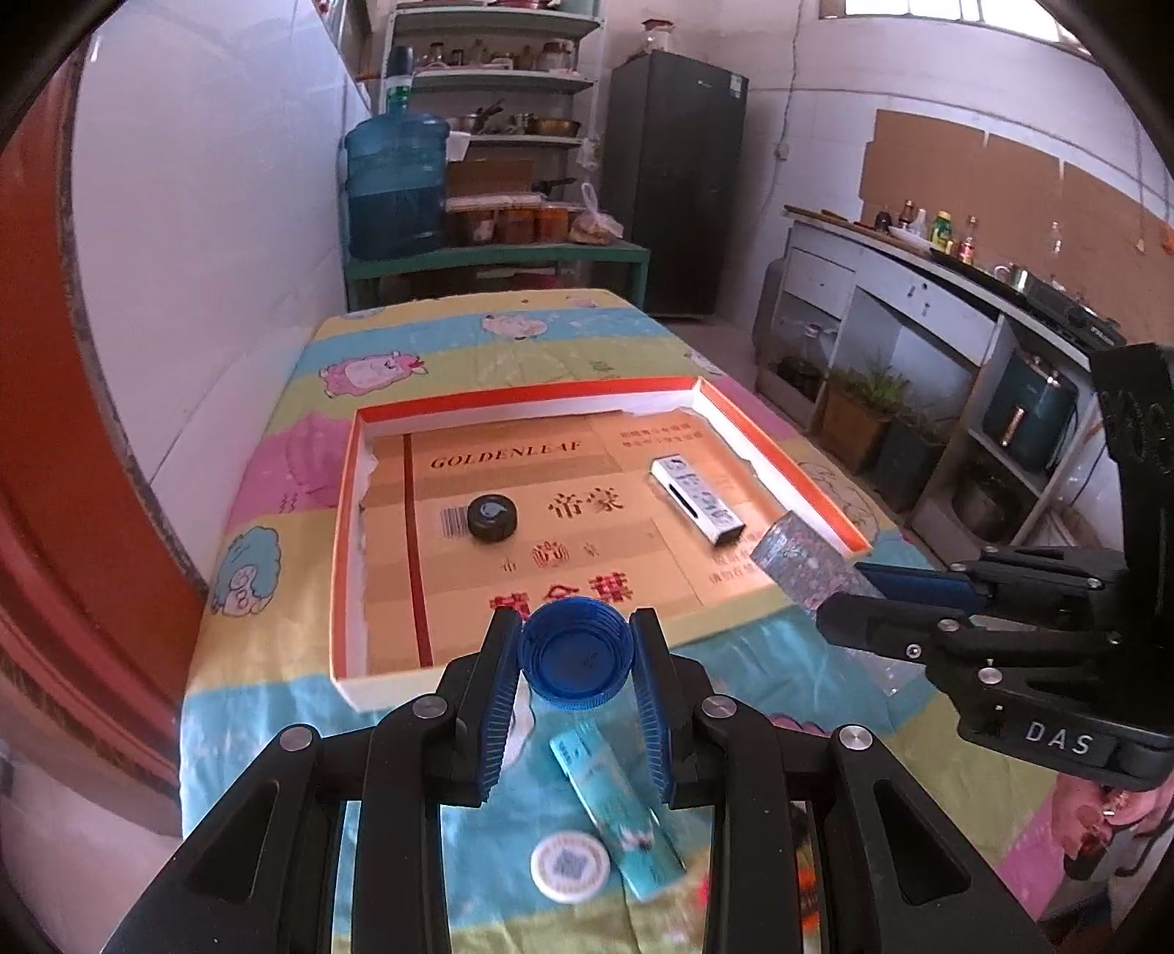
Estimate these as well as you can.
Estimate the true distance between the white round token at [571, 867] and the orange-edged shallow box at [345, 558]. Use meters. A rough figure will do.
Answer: 0.18 m
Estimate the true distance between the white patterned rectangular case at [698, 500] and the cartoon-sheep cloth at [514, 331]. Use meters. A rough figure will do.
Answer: 0.37 m
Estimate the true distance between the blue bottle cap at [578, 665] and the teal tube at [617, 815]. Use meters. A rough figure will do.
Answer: 0.09 m
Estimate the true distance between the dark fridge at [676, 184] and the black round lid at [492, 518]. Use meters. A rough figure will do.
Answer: 2.24 m
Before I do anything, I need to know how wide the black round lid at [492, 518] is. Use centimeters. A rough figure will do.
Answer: 3 cm
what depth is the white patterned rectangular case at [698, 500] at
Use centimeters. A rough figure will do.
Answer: 29 cm
